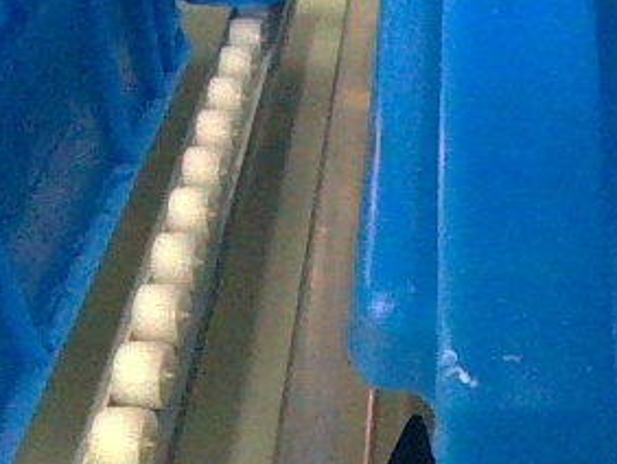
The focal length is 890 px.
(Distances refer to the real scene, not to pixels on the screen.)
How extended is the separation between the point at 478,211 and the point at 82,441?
1.125 feet

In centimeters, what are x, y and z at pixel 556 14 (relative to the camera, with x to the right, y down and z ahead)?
(2.4, -2.1, 8.3)

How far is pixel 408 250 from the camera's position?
3.32 inches

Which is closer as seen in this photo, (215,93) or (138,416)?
(138,416)

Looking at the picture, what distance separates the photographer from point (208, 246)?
46.9cm

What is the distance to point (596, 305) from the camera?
72 mm

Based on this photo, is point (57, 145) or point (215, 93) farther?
point (215, 93)

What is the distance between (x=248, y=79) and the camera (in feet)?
1.877

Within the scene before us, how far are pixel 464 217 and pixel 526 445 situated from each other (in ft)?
0.066

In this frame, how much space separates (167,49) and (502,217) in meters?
0.475

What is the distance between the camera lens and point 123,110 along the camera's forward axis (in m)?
0.470

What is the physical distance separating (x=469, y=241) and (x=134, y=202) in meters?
0.469

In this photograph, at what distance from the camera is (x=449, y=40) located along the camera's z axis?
0.083m

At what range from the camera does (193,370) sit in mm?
415

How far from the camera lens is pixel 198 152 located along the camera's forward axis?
0.512 m

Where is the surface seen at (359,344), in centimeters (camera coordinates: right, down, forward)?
(0.5, 1.1, 8.6)

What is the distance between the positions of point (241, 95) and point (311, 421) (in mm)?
319

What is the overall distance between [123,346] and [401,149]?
0.341 meters

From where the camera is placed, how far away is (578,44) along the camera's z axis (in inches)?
3.22

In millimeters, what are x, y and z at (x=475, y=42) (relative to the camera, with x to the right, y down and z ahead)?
(16, -18, 83)
